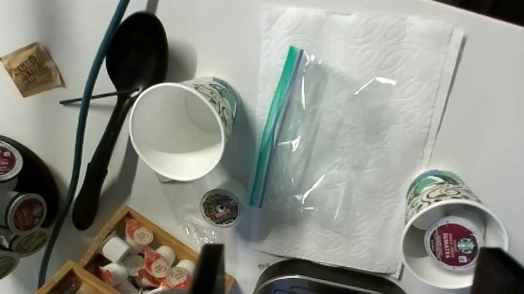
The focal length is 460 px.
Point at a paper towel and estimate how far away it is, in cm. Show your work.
Pixel: (396, 98)
Opposite edges: (323, 261), (362, 12)
Size in the image = √((362 - 323)² + (261 - 12)²) = 252 px
Physical size ≈ 28.2 cm
Depth = focal length × physical size / size in the image = 460 × 28.2 / 252 = 51.5 cm
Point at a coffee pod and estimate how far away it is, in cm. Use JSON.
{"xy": [452, 243], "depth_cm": 41.8}
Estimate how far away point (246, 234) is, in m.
0.575
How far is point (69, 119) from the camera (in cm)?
55.7
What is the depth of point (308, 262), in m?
0.579
